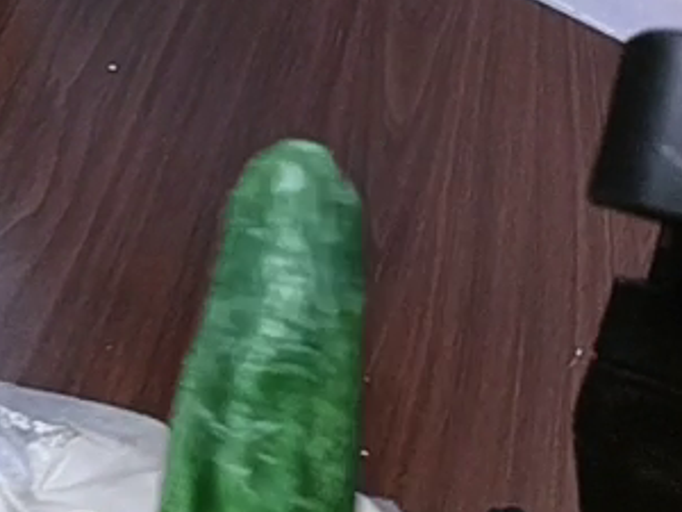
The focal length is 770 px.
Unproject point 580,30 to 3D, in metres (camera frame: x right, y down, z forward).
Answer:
(0.190, -0.171, 0.567)

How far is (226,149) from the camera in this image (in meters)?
0.414

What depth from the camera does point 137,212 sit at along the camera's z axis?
0.381 metres

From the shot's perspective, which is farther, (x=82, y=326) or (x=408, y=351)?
(x=408, y=351)

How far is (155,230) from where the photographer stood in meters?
0.382

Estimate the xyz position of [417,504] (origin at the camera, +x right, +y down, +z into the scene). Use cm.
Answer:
(3.9, 12.5, 37.6)

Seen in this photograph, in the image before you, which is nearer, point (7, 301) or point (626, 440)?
point (626, 440)

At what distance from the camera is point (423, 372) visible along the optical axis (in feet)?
1.331

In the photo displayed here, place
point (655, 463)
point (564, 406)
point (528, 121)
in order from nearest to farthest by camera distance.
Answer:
point (655, 463), point (564, 406), point (528, 121)

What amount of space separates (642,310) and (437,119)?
0.412 metres

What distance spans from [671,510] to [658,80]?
47mm

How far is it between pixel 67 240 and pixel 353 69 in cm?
20.7

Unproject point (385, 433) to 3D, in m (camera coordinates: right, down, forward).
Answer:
(0.023, 0.090, 0.385)

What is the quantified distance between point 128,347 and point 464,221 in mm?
208

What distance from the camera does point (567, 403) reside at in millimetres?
429

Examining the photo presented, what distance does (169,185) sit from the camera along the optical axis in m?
0.393

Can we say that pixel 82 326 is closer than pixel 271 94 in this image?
Yes

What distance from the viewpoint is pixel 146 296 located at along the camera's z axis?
36.7 centimetres

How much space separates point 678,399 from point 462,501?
1.101 ft

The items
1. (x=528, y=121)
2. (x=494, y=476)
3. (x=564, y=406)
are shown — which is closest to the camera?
(x=494, y=476)

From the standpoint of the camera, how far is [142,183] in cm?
38.8

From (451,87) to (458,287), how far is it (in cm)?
13.9

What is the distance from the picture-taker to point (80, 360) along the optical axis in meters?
0.343
